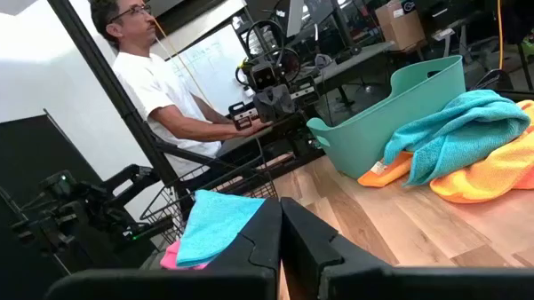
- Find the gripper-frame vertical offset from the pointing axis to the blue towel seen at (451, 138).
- 0.059 m down
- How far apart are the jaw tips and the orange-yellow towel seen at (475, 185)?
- 0.371 m
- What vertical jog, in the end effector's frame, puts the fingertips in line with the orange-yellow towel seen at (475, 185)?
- 0.101 m down
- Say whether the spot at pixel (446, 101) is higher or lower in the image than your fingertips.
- higher
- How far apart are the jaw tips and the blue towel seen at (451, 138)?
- 0.413 m
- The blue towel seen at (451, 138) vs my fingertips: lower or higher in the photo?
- higher
